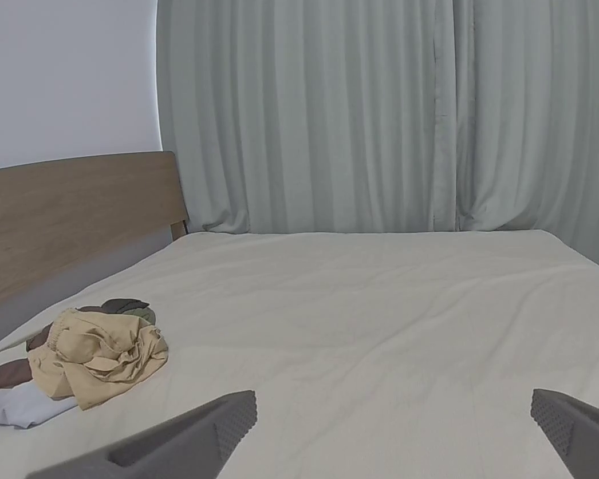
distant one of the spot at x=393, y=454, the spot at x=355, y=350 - The spot at x=355, y=350.
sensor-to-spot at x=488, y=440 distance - 29.4 centimetres.
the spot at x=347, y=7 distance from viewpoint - 119.5 centimetres.
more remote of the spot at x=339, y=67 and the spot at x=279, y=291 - The spot at x=339, y=67.
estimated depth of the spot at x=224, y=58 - 145.1 centimetres.
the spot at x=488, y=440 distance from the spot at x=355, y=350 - 30.3 centimetres.
